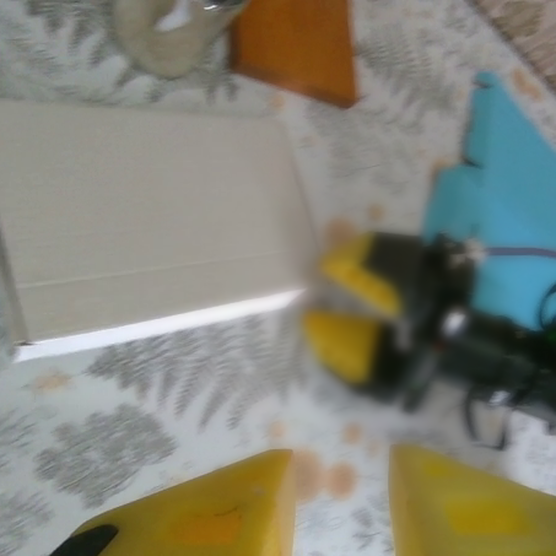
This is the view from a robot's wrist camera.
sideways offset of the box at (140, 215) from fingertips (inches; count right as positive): -5
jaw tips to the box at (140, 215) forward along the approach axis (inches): 8
